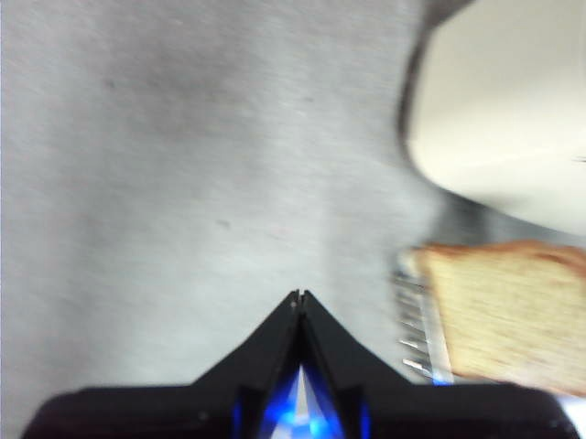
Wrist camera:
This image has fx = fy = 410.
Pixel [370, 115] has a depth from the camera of 354 mm.
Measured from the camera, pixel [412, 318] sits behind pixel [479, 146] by 73 mm.
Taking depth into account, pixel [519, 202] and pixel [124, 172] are 305 mm apart.
